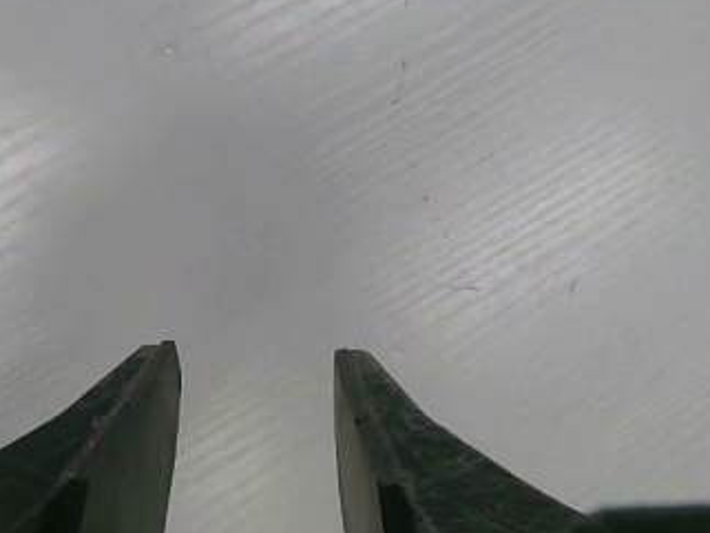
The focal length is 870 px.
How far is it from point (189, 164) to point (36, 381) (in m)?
0.06

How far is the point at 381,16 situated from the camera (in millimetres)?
210

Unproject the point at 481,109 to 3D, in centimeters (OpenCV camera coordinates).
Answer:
(3.1, -3.9, 22.1)

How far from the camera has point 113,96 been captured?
19.6 cm

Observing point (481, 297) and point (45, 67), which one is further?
point (481, 297)

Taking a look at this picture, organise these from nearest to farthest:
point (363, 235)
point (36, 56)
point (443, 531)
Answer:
point (443, 531) < point (36, 56) < point (363, 235)

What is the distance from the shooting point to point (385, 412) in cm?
10.9

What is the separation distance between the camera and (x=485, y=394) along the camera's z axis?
233 millimetres

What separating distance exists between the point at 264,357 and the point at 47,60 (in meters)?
0.09

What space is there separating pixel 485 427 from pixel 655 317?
56 millimetres

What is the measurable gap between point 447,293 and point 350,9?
7.5 cm

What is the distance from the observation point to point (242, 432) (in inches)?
8.51

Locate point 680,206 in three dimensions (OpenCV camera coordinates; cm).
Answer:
(8.7, -1.6, 24.0)

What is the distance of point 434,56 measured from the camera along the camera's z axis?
216 mm

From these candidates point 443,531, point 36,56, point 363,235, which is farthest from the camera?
point 363,235

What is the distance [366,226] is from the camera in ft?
0.71

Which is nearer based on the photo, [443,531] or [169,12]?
[443,531]

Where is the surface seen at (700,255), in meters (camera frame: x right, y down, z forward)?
(0.094, -0.003, 0.244)

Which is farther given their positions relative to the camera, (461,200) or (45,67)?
(461,200)

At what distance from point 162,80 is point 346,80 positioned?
0.145 feet

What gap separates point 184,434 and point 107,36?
97mm

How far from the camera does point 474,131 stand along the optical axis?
0.726ft

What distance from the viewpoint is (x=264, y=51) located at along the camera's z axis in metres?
0.20
